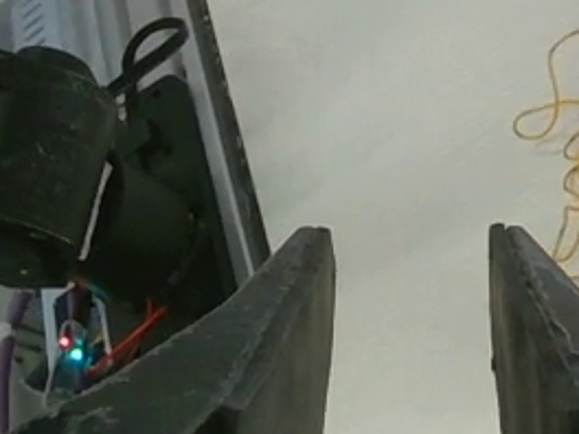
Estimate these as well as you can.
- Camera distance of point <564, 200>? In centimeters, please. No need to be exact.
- It's 39 centimeters away.
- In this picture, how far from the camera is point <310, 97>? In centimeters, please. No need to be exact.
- I'd say 48 centimeters.
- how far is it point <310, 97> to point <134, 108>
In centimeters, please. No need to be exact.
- Roughly 11 centimeters in a straight line.
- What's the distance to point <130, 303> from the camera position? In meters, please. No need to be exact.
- It's about 0.47 meters away.
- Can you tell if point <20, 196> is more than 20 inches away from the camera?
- Nope
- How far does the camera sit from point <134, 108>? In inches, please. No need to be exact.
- 21 inches, roughly.
